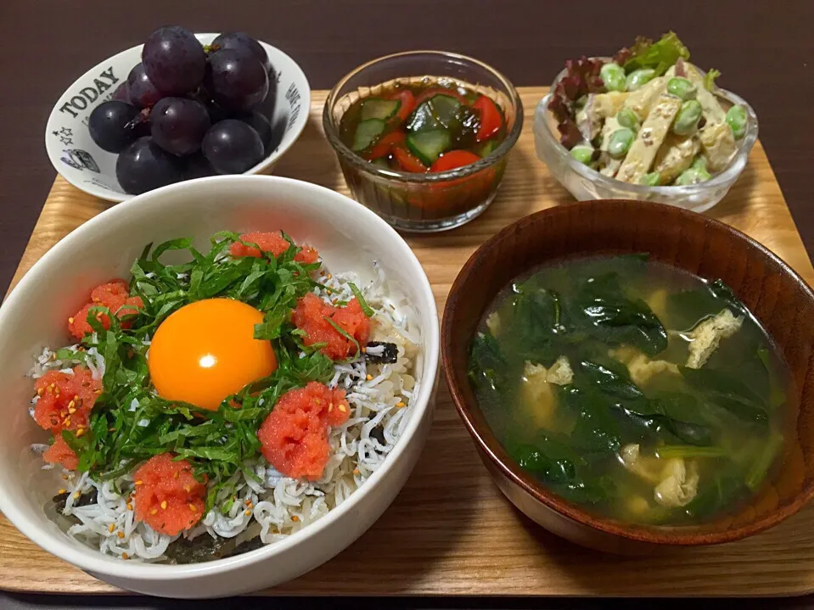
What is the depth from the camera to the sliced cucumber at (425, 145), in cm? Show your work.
Opposite edges: (406, 144), (450, 144)
Real size across the view ≈ 2.0 cm
Size in pixels = 450 - 406 = 44 px
Focal length ≈ 680 px
Depth = focal length · real size / size in pixels = 680 · 2.0 / 44 = 30.9 cm
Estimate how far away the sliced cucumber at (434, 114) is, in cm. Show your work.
Opposite edges: (411, 115), (461, 111)
Real size across the view ≈ 2.3 cm
Size in pixels = √((461 - 411)² + (115 - 111)²) = 50 px
Depth = focal length · real size / size in pixels = 680 · 2.3 / 50 = 31.3 cm
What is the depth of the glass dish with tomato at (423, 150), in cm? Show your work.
Opposite edges: (322, 126), (522, 126)
Real size across the view ≈ 9.0 cm
Size in pixels = 522 - 322 = 200 px
Depth = focal length · real size / size in pixels = 680 · 9.0 / 200 = 30.6 cm
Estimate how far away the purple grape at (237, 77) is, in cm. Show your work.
Opposite edges: (237, 49), (237, 113)
Real size across the view ≈ 2.7 cm
Size in pixels = 113 - 49 = 64 px
Depth = focal length · real size / size in pixels = 680 · 2.7 / 64 = 28.7 cm
